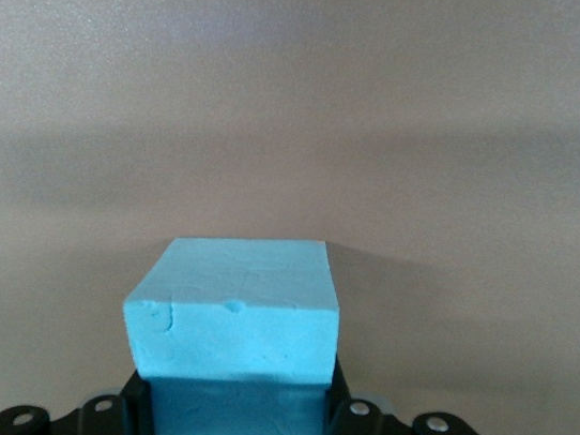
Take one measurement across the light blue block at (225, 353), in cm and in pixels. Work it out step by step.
Physical span ≈ 6.0 cm
Endpoints: (132, 352), (335, 356)
Apparent span = √((335 − 132)² + (356 − 352)²) = 203 px
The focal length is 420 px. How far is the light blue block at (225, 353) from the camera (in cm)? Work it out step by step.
Distance = focal length × physical span / apparent span = 420 × 6.0 / 203 = 12.4 cm
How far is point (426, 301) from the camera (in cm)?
16.7
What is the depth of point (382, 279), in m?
0.166
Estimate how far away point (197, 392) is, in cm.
12.5
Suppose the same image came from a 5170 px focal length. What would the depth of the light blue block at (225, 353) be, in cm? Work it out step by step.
Distance = focal length × physical span / apparent span = 5170 × 6.0 / 203 = 152.8 cm
